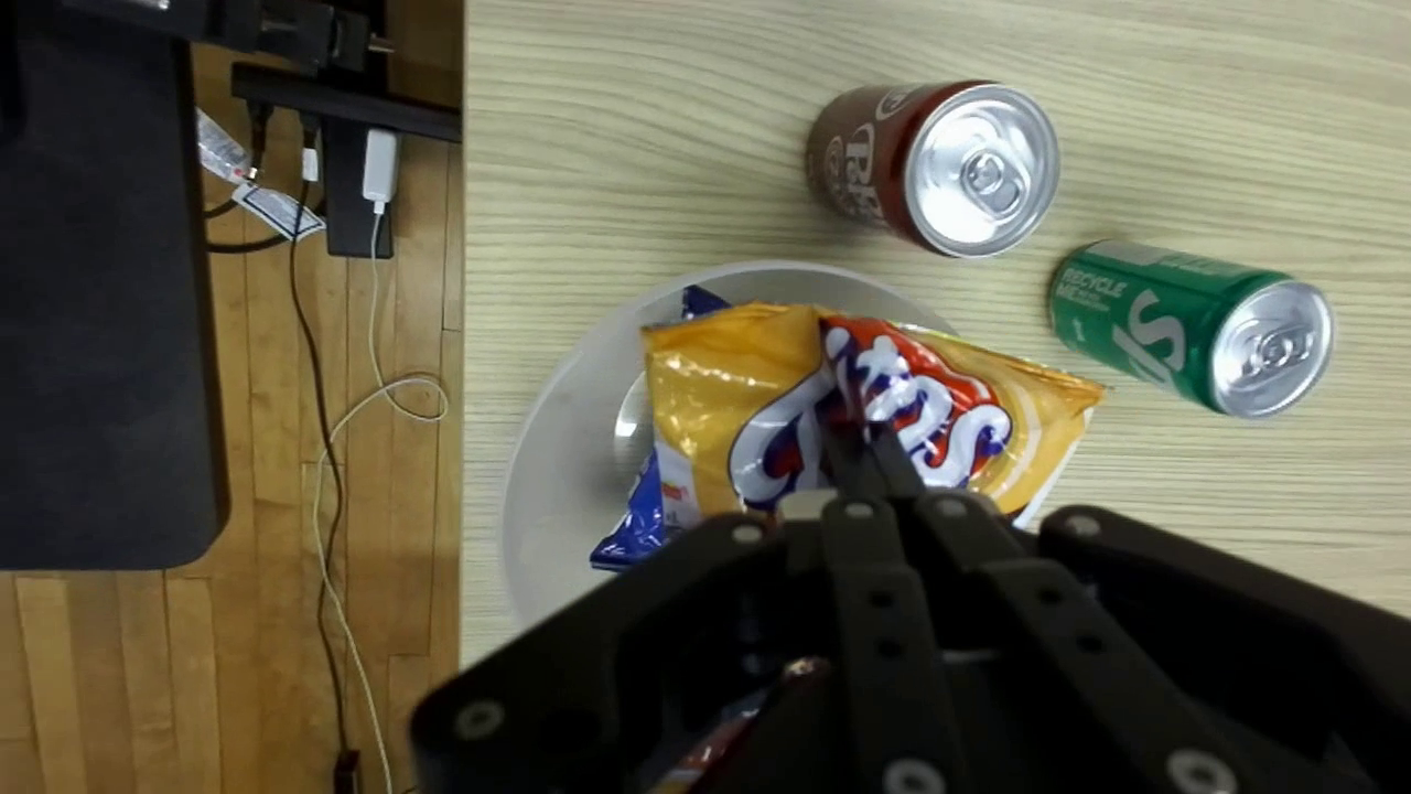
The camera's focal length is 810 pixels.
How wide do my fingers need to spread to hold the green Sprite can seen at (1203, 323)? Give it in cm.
The green Sprite can seen at (1203, 323): about 5.6cm.
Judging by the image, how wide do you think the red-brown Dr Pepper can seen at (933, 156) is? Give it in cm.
5.3cm or so.
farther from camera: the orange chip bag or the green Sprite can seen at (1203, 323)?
The green Sprite can, I'd say.
